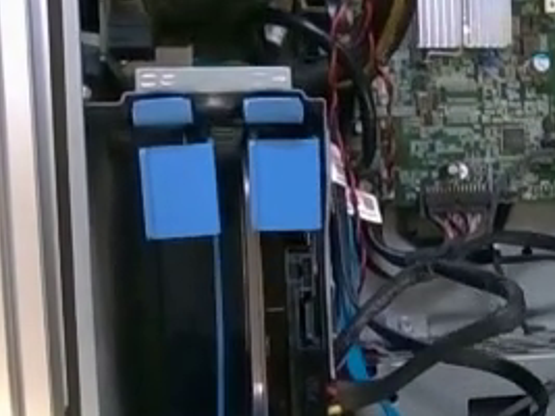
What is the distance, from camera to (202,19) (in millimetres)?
364

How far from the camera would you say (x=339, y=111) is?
0.325 metres

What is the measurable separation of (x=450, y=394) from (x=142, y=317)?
5.60 inches

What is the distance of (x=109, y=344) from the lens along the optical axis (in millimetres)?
262

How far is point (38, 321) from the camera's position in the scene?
38.0cm

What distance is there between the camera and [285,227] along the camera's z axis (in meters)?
0.237

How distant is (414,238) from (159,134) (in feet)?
0.573

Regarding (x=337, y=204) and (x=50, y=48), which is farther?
(x=337, y=204)

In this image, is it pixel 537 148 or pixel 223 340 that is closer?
pixel 223 340

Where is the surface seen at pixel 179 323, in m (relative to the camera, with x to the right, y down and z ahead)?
(-0.043, 0.052, 0.365)

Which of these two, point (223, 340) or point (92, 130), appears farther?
point (223, 340)

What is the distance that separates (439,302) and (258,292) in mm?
168

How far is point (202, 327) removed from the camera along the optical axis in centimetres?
36.5

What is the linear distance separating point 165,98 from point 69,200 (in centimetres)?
3.9

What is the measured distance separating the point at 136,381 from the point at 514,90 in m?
0.219

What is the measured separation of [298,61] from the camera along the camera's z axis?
1.097 ft

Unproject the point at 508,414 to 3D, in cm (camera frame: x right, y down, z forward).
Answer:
(8.5, 7.6, 29.3)

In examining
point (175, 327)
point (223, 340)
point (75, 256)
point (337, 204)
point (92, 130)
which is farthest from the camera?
point (175, 327)

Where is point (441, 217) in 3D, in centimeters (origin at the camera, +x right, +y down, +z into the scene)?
(7.6, 0.5, 37.8)

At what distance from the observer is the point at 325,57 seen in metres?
0.326

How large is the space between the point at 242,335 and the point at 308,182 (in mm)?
63

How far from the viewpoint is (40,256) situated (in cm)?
38.4

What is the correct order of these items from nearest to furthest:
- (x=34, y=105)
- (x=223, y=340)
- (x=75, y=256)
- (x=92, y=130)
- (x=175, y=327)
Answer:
(x=75, y=256)
(x=92, y=130)
(x=223, y=340)
(x=175, y=327)
(x=34, y=105)
